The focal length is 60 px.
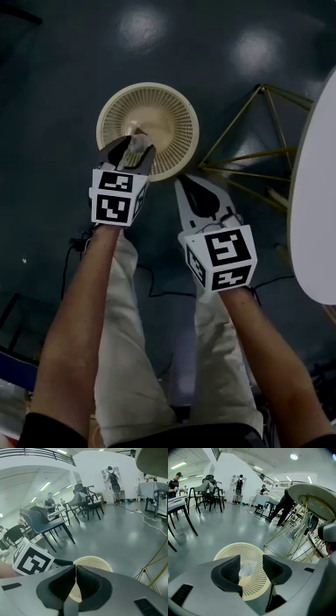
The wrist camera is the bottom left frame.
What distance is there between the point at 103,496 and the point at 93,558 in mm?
4224

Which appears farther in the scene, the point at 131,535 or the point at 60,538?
the point at 60,538

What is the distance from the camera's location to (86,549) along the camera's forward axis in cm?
87.5

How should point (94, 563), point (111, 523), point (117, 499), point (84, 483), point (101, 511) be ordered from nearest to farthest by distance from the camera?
point (94, 563), point (111, 523), point (101, 511), point (117, 499), point (84, 483)

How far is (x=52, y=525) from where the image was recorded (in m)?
0.75

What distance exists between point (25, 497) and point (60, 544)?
17.215 feet

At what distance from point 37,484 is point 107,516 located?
4540 mm

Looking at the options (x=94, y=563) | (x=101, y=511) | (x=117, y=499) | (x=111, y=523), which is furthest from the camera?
(x=117, y=499)

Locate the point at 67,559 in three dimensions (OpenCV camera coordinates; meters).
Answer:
(-0.221, 0.380, 0.779)

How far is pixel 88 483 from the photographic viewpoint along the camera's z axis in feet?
11.60

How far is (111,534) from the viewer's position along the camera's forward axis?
1002 millimetres

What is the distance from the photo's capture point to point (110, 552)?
2.356 feet

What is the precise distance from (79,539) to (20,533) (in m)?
1.25

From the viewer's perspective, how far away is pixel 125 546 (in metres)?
0.72

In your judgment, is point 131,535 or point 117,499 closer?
point 131,535

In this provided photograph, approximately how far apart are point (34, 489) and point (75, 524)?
170.50 inches

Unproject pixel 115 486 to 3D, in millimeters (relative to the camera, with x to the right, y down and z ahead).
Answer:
(1438, -1965, 2251)

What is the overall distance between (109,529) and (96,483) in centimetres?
371.7

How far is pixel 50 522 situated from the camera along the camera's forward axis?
38.05 inches

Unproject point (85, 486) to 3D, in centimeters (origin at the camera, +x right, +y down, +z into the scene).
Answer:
(14.7, -316.5, 374.8)

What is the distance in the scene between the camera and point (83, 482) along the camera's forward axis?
3638 millimetres

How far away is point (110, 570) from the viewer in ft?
1.00

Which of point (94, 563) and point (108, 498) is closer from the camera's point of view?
point (94, 563)
